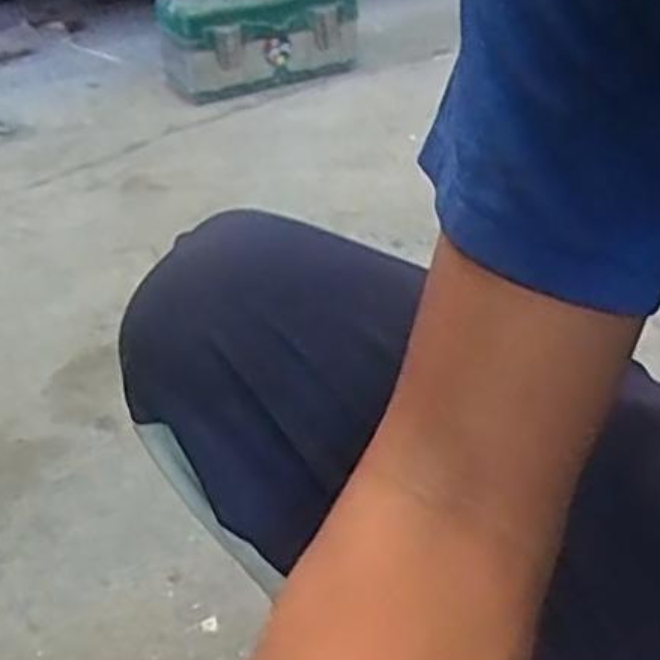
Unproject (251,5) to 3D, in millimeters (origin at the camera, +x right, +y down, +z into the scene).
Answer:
(-141, -584, 1575)

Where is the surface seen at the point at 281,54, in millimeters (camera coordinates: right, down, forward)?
(-88, -503, 1604)

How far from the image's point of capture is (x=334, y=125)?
145.3 cm

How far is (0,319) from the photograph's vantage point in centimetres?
104.3

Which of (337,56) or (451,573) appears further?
(337,56)

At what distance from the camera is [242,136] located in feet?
4.79

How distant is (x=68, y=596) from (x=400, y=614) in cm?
53.3

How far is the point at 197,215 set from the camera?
4.229 feet

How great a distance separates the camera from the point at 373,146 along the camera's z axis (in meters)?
1.37

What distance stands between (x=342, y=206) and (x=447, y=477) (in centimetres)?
96.2

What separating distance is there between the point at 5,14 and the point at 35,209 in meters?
1.03

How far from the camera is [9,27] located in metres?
2.00

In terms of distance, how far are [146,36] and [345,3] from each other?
1.637 ft

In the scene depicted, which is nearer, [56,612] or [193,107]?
[56,612]

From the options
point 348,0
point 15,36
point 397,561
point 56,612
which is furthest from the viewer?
point 15,36

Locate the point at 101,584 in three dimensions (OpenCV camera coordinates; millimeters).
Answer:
(-194, 215, 747)

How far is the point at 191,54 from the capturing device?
157.5 centimetres

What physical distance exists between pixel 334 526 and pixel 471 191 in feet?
0.41

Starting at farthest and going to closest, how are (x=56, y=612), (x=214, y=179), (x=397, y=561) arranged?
(x=214, y=179), (x=56, y=612), (x=397, y=561)

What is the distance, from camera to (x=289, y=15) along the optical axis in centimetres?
159.6

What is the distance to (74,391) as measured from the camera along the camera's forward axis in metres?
0.94

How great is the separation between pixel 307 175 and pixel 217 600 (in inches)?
29.35

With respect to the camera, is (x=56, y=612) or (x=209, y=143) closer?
(x=56, y=612)
